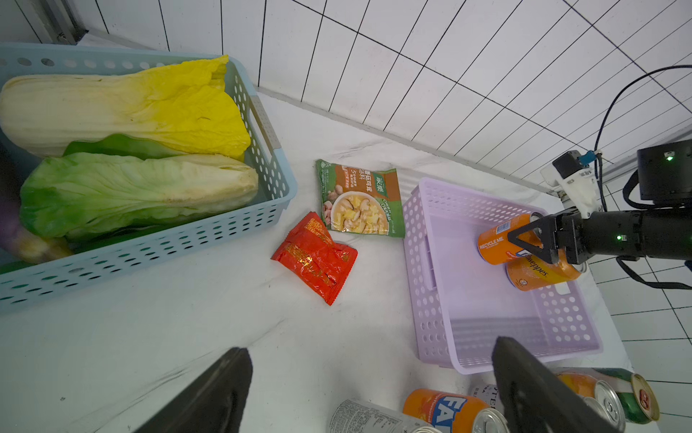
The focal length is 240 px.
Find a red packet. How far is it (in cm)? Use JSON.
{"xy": [318, 259], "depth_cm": 32.3}
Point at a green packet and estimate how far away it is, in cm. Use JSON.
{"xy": [361, 196], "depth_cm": 40.7}
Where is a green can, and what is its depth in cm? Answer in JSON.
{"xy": [630, 385], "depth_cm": 33.4}
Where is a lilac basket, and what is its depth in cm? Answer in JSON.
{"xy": [469, 307], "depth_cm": 42.4}
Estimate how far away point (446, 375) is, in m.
0.357
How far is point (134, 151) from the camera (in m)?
0.244
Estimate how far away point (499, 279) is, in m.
0.486
